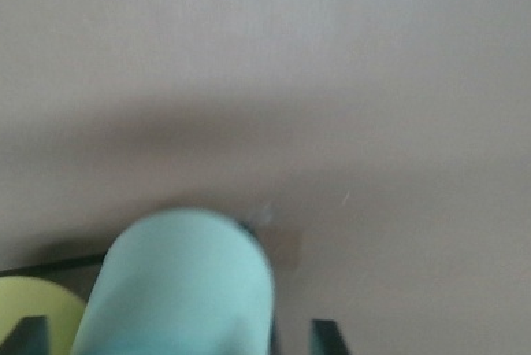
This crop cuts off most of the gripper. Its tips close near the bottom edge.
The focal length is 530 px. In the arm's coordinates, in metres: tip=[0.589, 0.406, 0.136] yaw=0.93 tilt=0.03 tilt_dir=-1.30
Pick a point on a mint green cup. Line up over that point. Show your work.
Mint green cup: pixel (171, 343)
Spot straight below the gripper: (183, 339)
Offset right in the image ≈ -0.003 m
Offset up in the image ≈ 0.005 m
Image right, in the arm's axes = (cos(yaw), sin(yaw)) = (cos(0.93), sin(0.93)) = (0.598, 0.802)
Image up, in the arm's axes = (-sin(yaw), cos(yaw)) = (-0.802, 0.598)
Move = offset right * image right + offset up * image up = -0.003 * (0.598, 0.802) + 0.005 * (-0.802, 0.598) = (-0.006, 0.001) m
Target = tip + move = (0.589, 0.406) + (-0.006, 0.001) = (0.583, 0.407) m
Length of the move = sqrt((-0.006)^2 + 0.001^2) = 0.006 m
Lined up before moving (within 0.02 m)? 0.006 < 0.02, so yes
